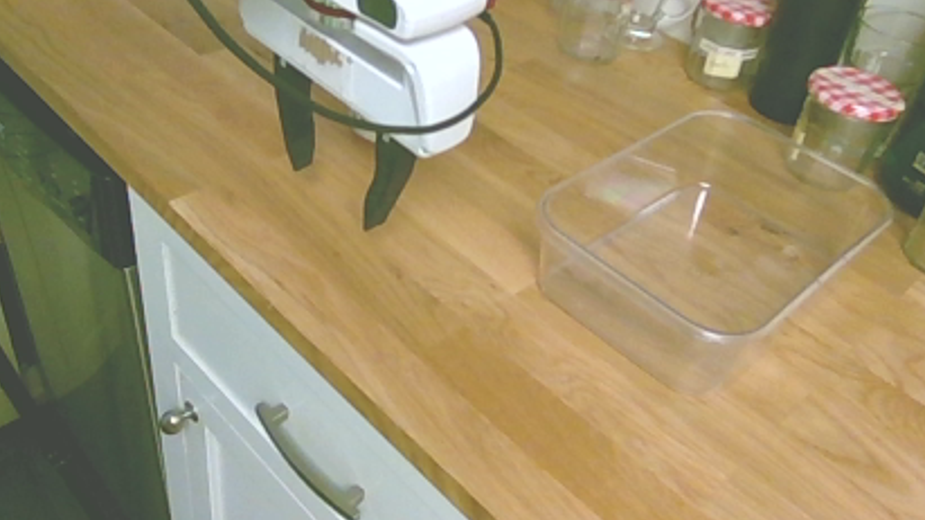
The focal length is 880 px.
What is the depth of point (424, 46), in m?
0.495
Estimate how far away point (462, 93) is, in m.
0.521
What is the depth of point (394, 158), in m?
0.575
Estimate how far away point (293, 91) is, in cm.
62.7
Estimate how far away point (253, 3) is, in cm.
60.9
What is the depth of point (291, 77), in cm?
62.2
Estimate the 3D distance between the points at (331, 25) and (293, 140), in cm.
12.2
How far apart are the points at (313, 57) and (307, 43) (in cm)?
1.0
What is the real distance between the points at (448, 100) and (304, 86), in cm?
15.2
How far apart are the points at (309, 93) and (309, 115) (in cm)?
2.0
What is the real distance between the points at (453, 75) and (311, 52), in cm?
11.8
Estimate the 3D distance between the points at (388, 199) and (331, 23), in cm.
12.6
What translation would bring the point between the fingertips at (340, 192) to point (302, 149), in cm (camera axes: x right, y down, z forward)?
-2.9, -3.2, 0.7
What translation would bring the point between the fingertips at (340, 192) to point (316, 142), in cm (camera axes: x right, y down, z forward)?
-2.0, -3.8, 1.4
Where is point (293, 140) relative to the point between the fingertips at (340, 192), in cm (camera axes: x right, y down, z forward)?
-3.5, -3.8, -0.2
